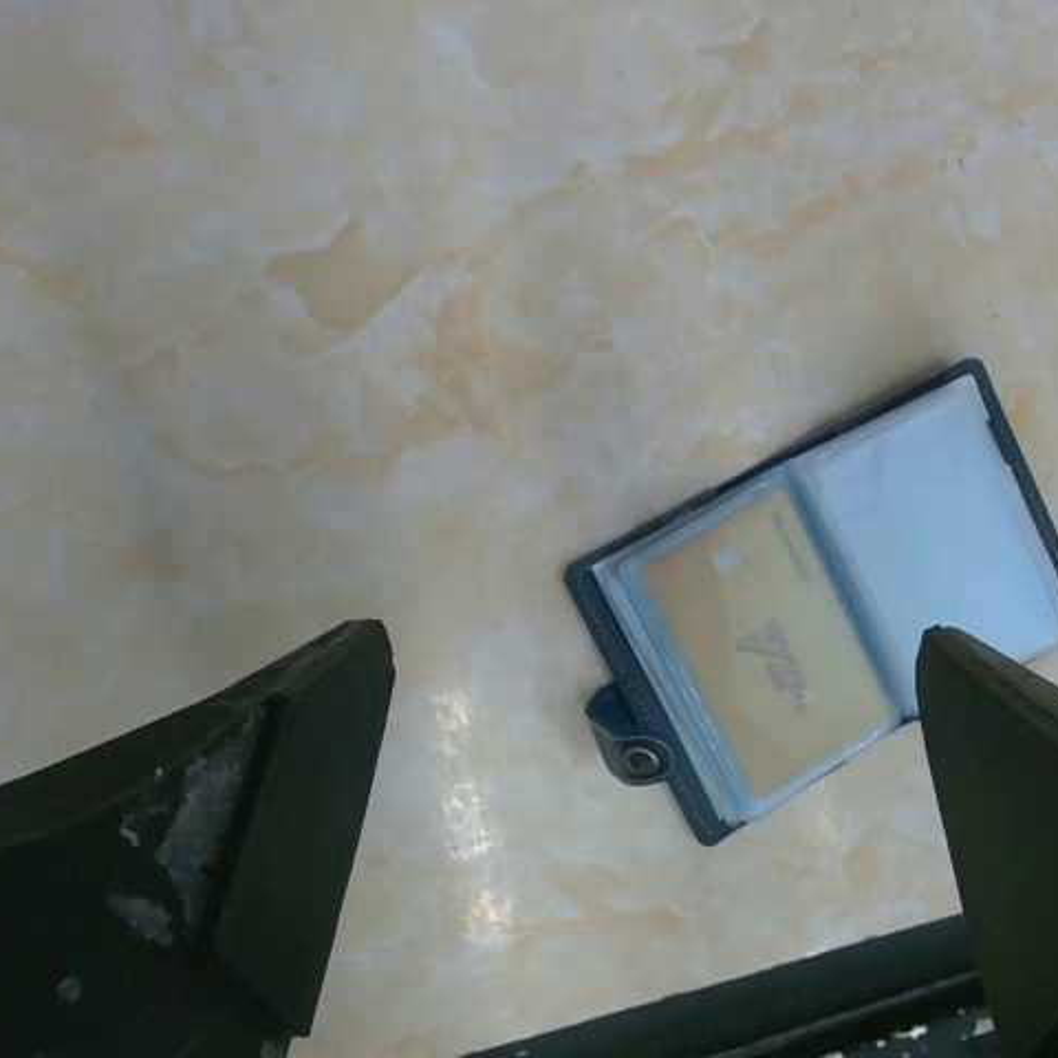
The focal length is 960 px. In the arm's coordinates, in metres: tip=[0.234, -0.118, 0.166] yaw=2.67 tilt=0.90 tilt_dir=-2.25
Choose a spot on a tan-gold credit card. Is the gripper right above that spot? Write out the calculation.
Tan-gold credit card: pixel (743, 594)
Spot straight below the gripper: (521, 593)
Error right in the image ≈ 0.068 m
Error up in the image ≈ 0.000 m
Image right, in the arm's axes = (cos(yaw), sin(yaw)) = (cos(2.67), sin(2.67)) = (-0.891, 0.454)
Image up, in the arm's axes = (-sin(yaw), cos(yaw)) = (-0.454, -0.891)
Move = error right * image right + error up * image up = 0.068 * (-0.891, 0.454) + 0.000 * (-0.454, -0.891) = (-0.061, 0.031) m
Target = tip + move = (0.234, -0.118) + (-0.061, 0.031) = (0.173, -0.087) m
Length of the move = sqrt((-0.061)^2 + 0.031^2) = 0.068 m
Lined up (within 0.02 m)? 0.068 >= 0.02, so no
